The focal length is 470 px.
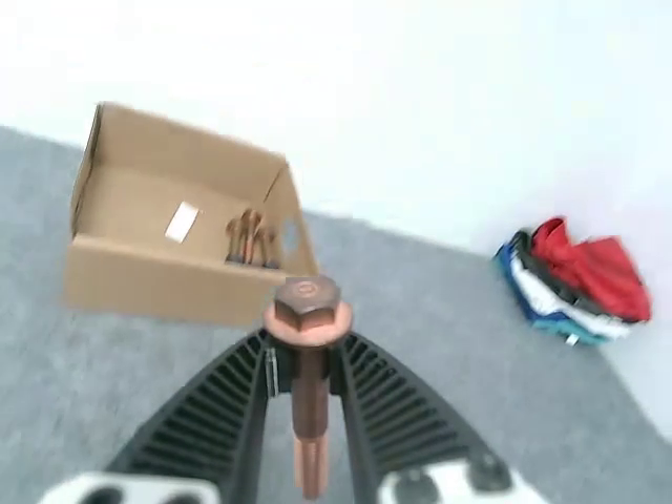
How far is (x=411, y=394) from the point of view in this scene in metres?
0.097

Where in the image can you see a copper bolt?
(306, 316)

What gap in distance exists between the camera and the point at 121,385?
1.063ft

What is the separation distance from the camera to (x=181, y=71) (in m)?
0.451

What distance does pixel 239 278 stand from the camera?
1.189 ft

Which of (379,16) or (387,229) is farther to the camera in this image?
(387,229)

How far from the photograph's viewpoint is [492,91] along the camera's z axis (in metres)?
0.558

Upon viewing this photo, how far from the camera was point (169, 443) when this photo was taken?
8.6 centimetres

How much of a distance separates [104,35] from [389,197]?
1.196ft

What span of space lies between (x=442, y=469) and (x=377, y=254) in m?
0.528

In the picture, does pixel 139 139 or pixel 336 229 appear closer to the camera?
pixel 139 139

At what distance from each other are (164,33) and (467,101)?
1.103 ft

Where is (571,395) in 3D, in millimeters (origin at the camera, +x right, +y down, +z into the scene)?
(295, 178, 593)

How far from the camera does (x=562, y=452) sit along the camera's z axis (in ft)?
1.663

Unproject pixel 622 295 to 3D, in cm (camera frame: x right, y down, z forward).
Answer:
(41.4, 6.2, 68.5)

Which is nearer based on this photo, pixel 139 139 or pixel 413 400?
pixel 413 400

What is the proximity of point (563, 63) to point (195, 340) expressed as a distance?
0.509 meters

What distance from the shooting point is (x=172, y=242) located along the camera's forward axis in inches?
17.20
